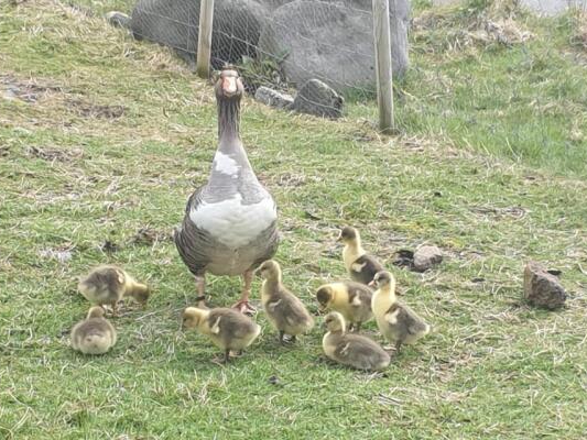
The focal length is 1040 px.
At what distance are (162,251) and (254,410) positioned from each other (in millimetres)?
2360

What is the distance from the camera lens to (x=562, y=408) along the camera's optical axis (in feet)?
17.1

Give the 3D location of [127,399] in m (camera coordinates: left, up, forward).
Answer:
(0.83, -0.89, 5.17)

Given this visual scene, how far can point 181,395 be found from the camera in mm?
5211

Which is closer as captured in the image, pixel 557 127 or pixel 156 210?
pixel 156 210

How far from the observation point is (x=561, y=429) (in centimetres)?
504

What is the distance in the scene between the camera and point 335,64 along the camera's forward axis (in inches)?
463

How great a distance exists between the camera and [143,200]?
823 cm

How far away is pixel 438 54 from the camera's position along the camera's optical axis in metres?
13.3

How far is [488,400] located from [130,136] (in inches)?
216

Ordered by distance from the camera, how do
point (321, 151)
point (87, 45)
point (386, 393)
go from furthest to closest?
point (87, 45)
point (321, 151)
point (386, 393)

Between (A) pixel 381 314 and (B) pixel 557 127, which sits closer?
(A) pixel 381 314

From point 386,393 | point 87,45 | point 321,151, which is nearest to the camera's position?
point 386,393

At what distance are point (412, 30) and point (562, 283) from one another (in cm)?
782

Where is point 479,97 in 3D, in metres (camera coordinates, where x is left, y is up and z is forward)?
(-2.07, 1.37, 11.57)

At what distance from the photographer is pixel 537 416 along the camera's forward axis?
5.16m

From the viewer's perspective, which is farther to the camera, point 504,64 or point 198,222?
point 504,64

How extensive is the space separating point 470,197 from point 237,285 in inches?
102

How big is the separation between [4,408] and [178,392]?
843 mm

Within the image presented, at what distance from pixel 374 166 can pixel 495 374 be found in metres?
3.84

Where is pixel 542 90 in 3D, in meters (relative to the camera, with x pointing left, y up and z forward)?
(-2.85, 1.48, 11.86)

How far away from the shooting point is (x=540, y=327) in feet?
20.5

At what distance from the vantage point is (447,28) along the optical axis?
14150 mm
